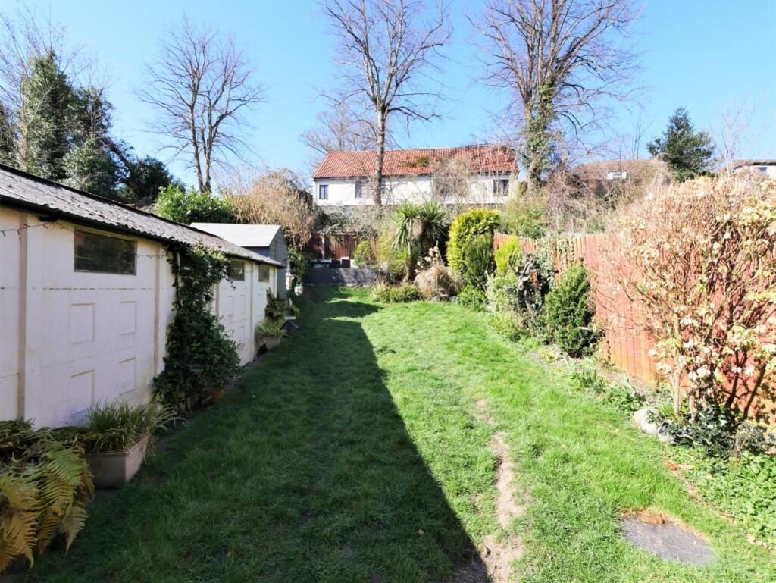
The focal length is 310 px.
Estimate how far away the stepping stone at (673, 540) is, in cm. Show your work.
Endpoints: (621, 520), (713, 559)
Actual size ≈ 57.5 cm
Size in pixels = √((713 − 621)² + (559 − 520)²) = 100 px
Distance = focal length × actual size ÷ size in pixels = 310 × 57.5 ÷ 100 = 178.2 cm
